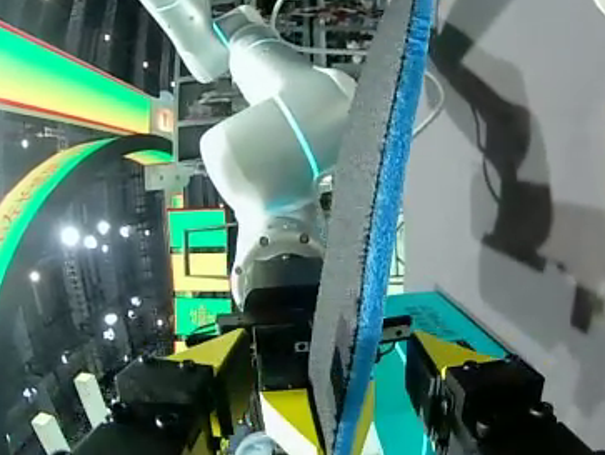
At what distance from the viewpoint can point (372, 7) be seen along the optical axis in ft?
7.075

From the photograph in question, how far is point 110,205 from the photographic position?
5326mm

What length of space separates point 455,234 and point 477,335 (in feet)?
0.623

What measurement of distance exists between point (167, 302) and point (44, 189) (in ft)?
12.032

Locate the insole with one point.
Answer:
(374, 142)

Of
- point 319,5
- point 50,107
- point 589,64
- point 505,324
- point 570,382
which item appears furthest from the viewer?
point 50,107

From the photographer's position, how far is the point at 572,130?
0.255m

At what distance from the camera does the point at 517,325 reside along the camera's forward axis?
0.375 m

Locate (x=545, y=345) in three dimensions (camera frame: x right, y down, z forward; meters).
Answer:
(0.266, 0.139, 0.310)

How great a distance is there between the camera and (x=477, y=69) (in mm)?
432

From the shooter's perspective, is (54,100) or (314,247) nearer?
(314,247)

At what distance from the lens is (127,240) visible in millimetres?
5774

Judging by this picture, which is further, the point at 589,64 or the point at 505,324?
the point at 505,324

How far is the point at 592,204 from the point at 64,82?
5.096 metres

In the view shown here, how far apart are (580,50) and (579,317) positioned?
0.259 m

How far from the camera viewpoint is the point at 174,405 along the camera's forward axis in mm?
69

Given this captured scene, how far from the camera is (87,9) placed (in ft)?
12.267

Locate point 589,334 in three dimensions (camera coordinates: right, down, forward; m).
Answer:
(0.265, 0.107, 0.240)
